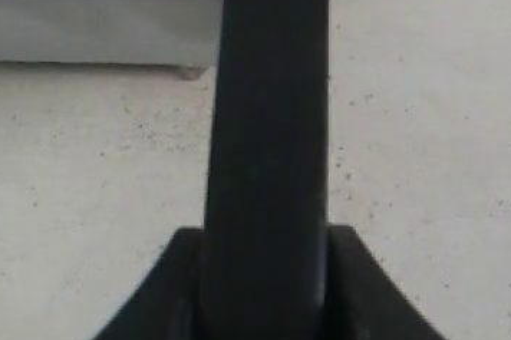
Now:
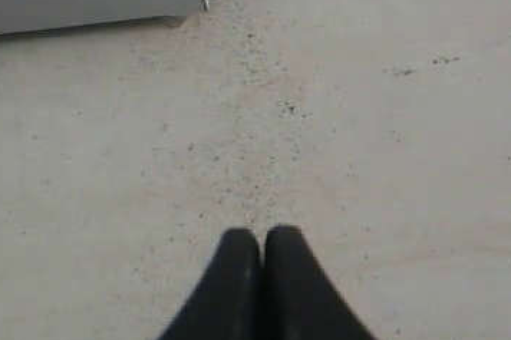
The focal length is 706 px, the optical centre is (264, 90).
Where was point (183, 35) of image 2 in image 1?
[201, 93]
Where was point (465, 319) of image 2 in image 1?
out of view
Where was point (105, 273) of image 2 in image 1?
out of view
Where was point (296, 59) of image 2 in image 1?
[366, 161]
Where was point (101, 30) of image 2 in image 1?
[83, 69]
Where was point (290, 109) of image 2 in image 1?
hidden
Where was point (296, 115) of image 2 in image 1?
hidden
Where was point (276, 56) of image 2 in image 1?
[336, 152]
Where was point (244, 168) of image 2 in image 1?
out of view
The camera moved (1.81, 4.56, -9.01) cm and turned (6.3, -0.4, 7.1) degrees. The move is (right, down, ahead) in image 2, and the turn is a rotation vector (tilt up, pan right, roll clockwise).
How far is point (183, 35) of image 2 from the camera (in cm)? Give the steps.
In image 1: (201, 93)
Lens distortion: small
Without the rotation = (201, 93) rotated by (-6.3, 0.4, -7.1) degrees = (211, 178)
Disparity in y = 178 - 35 = 143 px
Pixels from centre = 178 - 90 = 88 px
Depth = (focal length × move down - pixels from centre × move ahead) / disparity = (706 × 4.56 - 88 × (-9.01)) / 143 = (3219.36 - (-792.88)) / 143 = 4012.24 / 143 = 28.1 cm
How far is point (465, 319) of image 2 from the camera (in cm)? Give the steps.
In image 1: out of view, so can't triangulate
Depth ≈ 20.4 cm
